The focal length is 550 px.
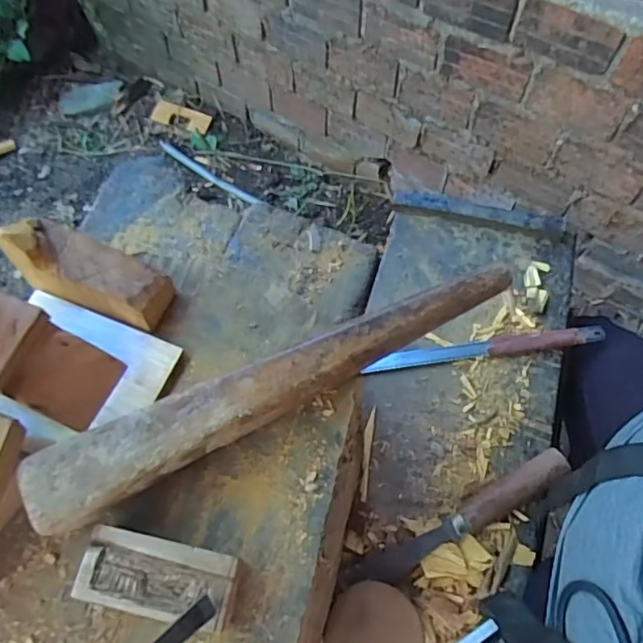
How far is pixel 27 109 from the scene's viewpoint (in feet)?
5.283

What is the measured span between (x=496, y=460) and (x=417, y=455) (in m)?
0.086

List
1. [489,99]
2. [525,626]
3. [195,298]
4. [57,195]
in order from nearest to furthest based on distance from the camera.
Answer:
[525,626] < [195,298] < [489,99] < [57,195]

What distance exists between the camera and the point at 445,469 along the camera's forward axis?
61.0 centimetres

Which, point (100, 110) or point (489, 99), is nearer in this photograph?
point (489, 99)

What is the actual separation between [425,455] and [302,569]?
0.251m

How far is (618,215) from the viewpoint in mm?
1120

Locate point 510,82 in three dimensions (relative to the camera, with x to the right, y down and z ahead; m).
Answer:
(0.359, -0.454, 1.038)

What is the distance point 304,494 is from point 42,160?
1517mm

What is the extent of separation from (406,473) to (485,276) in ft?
0.824

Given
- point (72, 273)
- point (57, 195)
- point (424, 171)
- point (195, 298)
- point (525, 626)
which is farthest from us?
point (57, 195)

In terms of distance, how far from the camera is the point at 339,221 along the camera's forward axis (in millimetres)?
1435

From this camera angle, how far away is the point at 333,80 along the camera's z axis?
131.2cm

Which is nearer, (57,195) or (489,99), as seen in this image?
(489,99)

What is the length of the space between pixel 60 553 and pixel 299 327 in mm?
253

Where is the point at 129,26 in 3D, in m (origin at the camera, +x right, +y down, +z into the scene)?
(-0.565, -0.869, 1.596)

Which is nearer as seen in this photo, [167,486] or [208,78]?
[167,486]

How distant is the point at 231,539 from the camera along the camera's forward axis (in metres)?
0.416

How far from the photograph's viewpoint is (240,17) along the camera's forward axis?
1.314m

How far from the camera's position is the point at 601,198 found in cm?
111.6

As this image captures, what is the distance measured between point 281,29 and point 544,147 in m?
0.660

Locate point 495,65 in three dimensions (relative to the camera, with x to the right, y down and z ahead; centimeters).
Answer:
(33.0, -48.4, 103.2)

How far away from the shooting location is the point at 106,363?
44.4 centimetres
